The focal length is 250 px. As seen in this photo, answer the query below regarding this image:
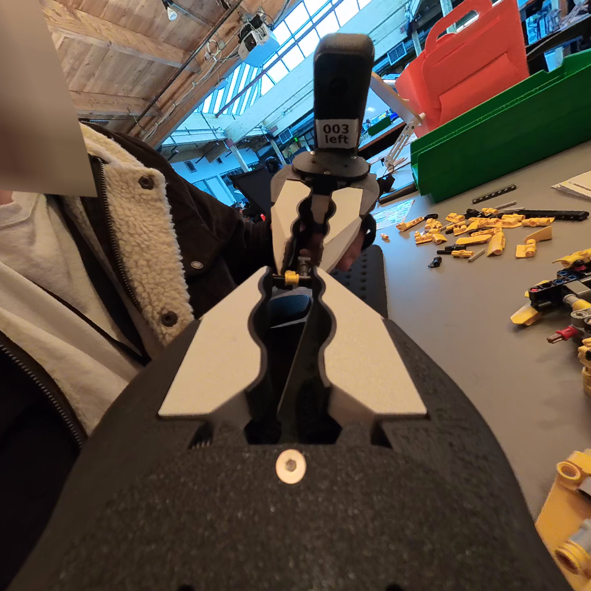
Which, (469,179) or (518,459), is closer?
(518,459)

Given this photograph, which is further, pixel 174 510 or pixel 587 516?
pixel 587 516

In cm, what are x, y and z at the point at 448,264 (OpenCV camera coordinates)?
(19.5, -4.0, 31.7)

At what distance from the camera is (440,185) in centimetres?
47.0

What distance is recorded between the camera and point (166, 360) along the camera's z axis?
0.255ft

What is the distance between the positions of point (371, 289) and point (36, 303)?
33.6 centimetres

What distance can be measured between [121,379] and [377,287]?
0.30m

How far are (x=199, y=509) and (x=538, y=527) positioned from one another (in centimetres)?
16.2

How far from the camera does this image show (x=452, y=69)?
2.506ft

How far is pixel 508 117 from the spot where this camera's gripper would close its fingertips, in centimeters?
48.2

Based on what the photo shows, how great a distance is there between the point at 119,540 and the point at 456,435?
0.07 metres

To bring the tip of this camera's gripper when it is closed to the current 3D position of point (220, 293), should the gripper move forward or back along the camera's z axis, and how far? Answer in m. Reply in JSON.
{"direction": "forward", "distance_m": 0.172}

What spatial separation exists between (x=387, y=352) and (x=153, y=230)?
0.26 meters

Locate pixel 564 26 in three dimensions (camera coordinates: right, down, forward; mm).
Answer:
(2397, -2405, 2213)

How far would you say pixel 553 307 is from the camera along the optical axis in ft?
0.63

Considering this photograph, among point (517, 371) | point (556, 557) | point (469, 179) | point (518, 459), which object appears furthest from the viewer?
point (469, 179)

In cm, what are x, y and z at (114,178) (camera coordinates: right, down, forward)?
(-18.0, -11.6, 24.6)

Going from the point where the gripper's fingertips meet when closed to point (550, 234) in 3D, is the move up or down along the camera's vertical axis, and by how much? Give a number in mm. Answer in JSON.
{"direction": "up", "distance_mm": 48}

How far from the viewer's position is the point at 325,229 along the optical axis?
0.643ft

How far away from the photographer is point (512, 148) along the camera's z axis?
40.9 centimetres

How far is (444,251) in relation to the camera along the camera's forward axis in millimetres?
334

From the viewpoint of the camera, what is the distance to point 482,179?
44.9 cm

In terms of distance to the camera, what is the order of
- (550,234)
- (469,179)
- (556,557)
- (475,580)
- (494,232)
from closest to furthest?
(475,580), (556,557), (550,234), (494,232), (469,179)

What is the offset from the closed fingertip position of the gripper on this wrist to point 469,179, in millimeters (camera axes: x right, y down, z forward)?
(319, -196, 300)

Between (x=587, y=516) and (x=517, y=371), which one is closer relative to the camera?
(x=587, y=516)

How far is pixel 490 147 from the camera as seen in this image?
41.4cm

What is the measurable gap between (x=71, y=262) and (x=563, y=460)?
1.295 feet
